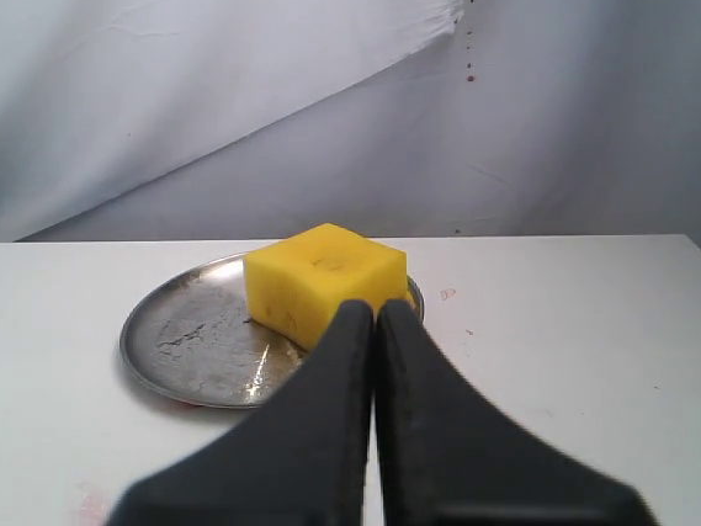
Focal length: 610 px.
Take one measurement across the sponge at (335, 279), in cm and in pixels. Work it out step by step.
Actual span ~ 15.1 cm
Edges: (251, 312), (405, 252)
Span in the image = sqrt((405 - 251)**2 + (312 - 252)**2) = 165 px
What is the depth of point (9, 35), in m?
0.82
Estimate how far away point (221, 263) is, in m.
0.64
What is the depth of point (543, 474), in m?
0.06
